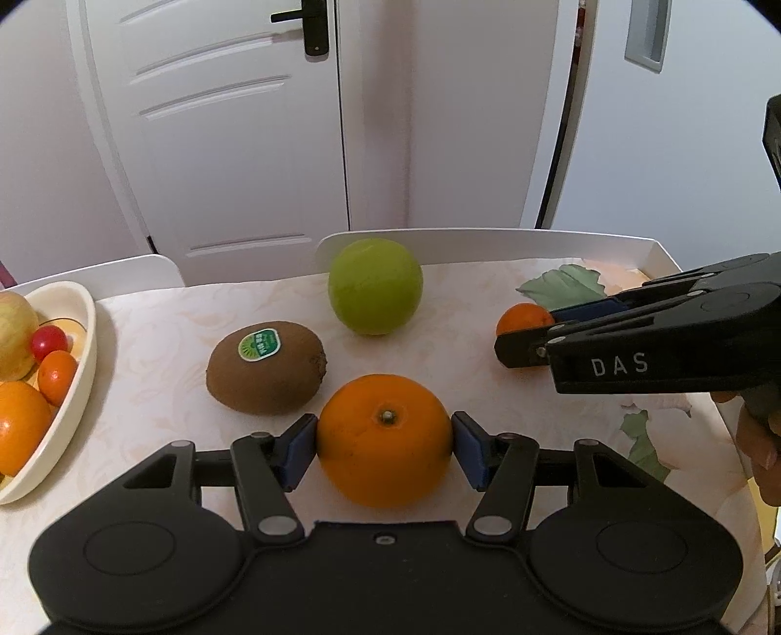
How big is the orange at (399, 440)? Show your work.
Physical size ≈ 5.2 cm
Edge pixels: (317, 440), (452, 440)
Size in the image = 452 − 317 = 135 px
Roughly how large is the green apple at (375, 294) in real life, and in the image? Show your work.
Physical size ≈ 5.4 cm
Edge pixels: (375, 238), (375, 334)
Size in the image = 334 − 238 = 96 px
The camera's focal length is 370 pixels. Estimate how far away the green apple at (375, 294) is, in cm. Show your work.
Distance from the camera = focal length × physical size / size in the image = 370 × 5.4 / 96 = 20.8 cm
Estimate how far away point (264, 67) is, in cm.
75.6
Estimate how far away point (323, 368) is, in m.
0.183
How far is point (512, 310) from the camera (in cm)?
19.3
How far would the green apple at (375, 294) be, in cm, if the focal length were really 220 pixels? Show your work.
Distance from the camera = focal length × physical size / size in the image = 220 × 5.4 / 96 = 12.4 cm
